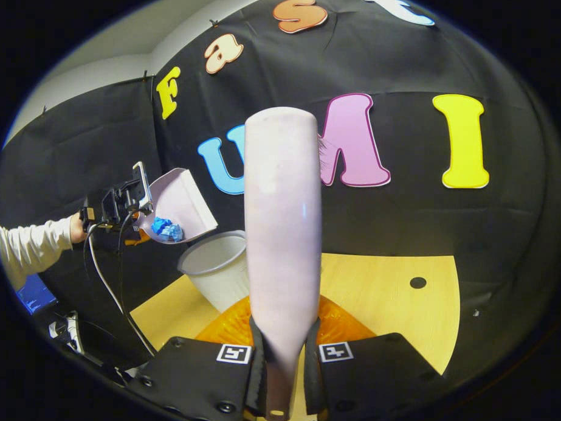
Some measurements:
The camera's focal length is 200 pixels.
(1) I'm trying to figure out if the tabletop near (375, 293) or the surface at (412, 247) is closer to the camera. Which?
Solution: tabletop near (375, 293)
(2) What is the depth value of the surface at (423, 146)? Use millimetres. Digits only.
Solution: 404
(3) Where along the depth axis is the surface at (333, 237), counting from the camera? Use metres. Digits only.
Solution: 0.701
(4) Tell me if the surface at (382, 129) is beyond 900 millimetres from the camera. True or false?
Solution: False
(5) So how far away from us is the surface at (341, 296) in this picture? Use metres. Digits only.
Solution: 0.496
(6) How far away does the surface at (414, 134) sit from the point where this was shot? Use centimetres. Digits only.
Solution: 40.3
